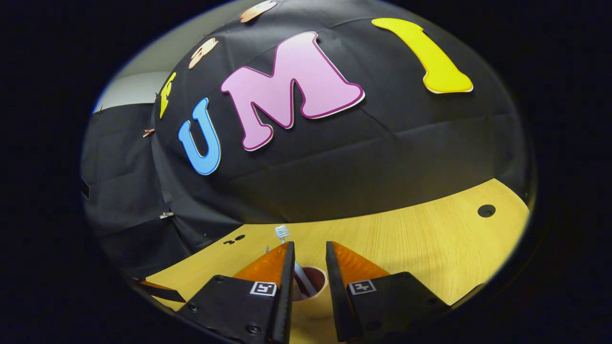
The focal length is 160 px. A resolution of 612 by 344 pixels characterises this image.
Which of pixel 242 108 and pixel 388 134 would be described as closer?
pixel 388 134

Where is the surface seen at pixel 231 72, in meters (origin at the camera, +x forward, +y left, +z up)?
(0.334, 0.236, 0.372)

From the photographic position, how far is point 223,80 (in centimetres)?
35.4

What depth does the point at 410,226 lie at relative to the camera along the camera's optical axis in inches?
10.77

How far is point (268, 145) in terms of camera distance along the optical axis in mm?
398

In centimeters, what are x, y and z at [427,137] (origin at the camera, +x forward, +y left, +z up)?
(24.6, -26.3, 9.6)

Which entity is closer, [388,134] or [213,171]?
[388,134]

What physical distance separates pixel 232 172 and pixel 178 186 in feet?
1.642

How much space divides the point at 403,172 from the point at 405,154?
5.1 cm

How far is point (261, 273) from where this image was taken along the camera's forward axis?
78mm

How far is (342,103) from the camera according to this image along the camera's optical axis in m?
0.287

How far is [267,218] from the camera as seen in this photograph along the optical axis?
1.930 ft

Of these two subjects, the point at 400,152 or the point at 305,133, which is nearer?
the point at 400,152

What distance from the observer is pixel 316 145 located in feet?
1.164

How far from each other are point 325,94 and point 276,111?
0.429 ft

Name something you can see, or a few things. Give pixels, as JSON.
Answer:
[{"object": "toothbrush", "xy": [283, 233]}, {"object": "cup", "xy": [315, 282]}]

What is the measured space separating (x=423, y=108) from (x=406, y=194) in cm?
24.3

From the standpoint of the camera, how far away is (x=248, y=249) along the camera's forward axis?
0.446 m
